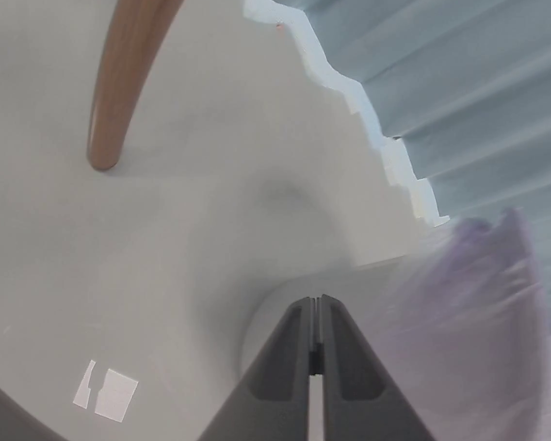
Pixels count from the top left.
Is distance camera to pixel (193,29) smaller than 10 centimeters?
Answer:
No
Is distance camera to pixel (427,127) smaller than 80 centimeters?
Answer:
Yes
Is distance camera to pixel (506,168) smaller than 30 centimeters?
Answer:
No
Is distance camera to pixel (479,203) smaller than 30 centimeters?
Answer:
No
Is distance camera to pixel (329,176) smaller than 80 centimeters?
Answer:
Yes
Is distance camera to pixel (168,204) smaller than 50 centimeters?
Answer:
Yes
